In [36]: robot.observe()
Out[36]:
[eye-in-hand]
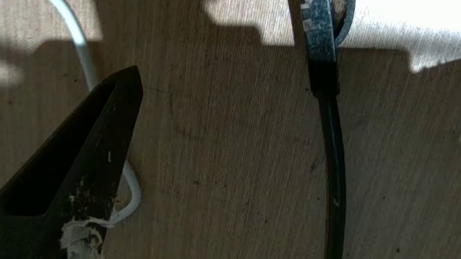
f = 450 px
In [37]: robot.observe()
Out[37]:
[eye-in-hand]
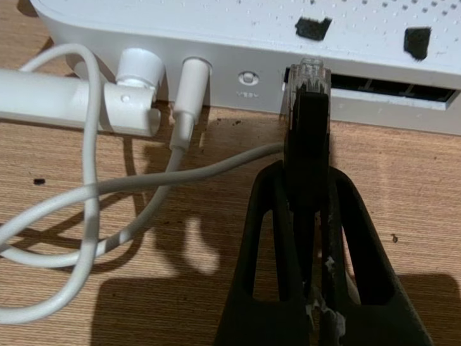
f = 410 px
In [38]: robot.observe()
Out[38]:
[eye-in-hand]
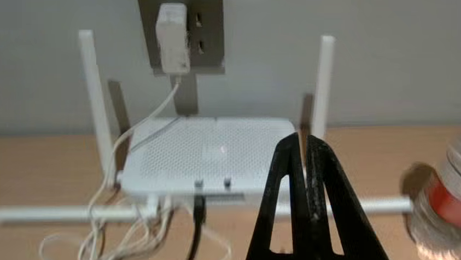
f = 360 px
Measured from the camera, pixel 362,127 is 56.6 cm away.
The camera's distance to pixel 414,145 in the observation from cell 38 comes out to 52.5 cm.
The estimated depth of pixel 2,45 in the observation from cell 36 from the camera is 15.4 cm.
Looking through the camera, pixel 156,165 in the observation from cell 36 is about 16.8 cm away.
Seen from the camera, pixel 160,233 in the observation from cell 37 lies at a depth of 12.9 cm.
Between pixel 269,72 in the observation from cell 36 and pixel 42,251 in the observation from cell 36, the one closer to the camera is pixel 42,251 in the observation from cell 36.
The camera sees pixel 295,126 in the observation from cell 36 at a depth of 15.3 cm.
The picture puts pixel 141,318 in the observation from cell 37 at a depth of 11.8 cm.
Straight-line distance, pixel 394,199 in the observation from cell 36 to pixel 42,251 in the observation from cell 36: 12.5 cm.
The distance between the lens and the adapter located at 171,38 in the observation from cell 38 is 39.0 cm.
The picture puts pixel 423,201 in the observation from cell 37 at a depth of 13.3 cm.
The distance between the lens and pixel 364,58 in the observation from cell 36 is 13.9 cm.
